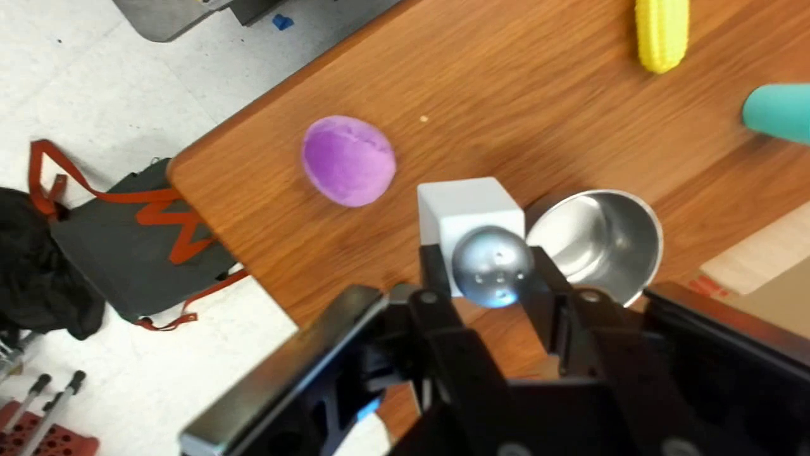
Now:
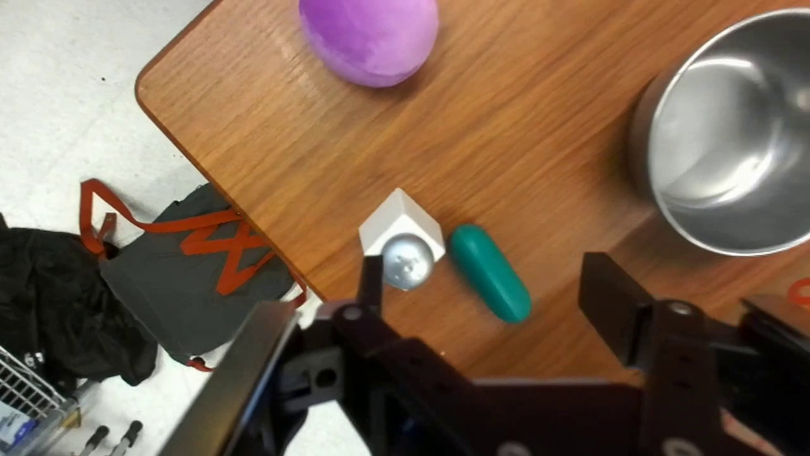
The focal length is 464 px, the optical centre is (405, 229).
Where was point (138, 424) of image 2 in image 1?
[81, 374]
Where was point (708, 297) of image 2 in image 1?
hidden
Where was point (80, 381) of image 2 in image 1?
[23, 332]
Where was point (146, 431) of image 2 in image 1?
[89, 380]
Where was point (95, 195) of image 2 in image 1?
[45, 156]
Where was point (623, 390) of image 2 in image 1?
on the gripper
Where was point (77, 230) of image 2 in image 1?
[26, 189]
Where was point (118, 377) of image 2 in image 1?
[63, 331]
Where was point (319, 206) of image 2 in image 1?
[299, 265]
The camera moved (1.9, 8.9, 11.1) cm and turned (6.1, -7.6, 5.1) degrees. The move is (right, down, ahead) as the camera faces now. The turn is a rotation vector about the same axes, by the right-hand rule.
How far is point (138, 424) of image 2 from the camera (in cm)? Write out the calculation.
Same point in image 1: (81, 374)
Lens distortion: small
Corrected for the turn = (81, 374) rotated by (-6.1, 7.6, -5.1) degrees = (170, 442)
Shift in x = 170 − 138 = 32 px
Pixels from centre = 170 − 405 = -235 px
Depth = (focal length × move right − pixels from centre × move ahead) / shift = (464 × 1.9 − (-235) × 11.1) / 32 = (881.6 − (-2608.5)) / 32 = 3490.1 / 32 = 109.1 cm
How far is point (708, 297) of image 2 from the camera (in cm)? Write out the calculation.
Same point in image 1: hidden, so can't triangulate
Depth by eye ≈ 29.3 cm
